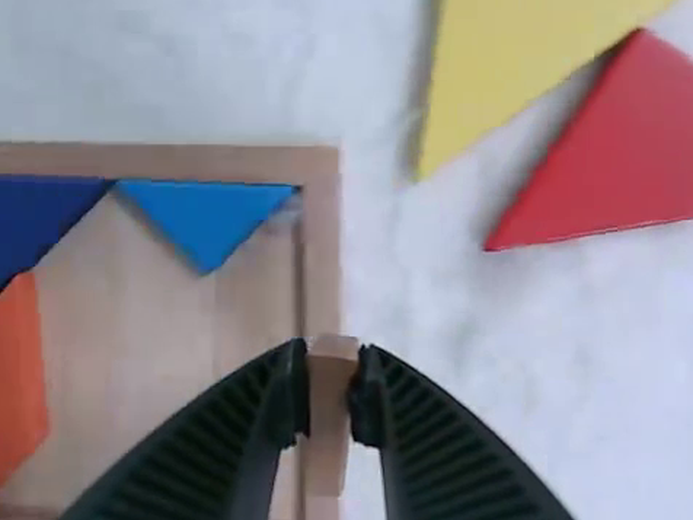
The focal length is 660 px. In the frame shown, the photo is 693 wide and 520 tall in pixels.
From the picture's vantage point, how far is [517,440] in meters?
0.19

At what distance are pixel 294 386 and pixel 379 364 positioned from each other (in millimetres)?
16

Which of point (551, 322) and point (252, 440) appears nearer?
point (252, 440)

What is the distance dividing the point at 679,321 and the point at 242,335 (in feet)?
0.40

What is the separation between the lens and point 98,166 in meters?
0.19

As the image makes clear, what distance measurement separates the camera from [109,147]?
0.19 m

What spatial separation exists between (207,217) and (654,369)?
0.13m

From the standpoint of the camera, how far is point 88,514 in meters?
0.08

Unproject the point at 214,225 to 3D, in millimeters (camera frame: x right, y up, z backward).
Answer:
(-37, 10, -182)

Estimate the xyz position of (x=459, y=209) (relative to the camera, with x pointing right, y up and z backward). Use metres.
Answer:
(0.031, 0.014, -0.184)

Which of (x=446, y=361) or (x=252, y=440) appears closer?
(x=252, y=440)

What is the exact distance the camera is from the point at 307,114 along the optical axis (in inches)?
7.22

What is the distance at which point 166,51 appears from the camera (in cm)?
18.4

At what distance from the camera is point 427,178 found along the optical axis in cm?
18.3

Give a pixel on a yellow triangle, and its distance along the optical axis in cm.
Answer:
(527,18), 17.1 cm

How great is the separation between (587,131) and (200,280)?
0.11 meters

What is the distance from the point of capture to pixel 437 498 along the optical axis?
8.7 cm

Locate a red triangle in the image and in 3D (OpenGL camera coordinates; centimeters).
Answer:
(652,149), at (7.8, 2.8, -17.1)
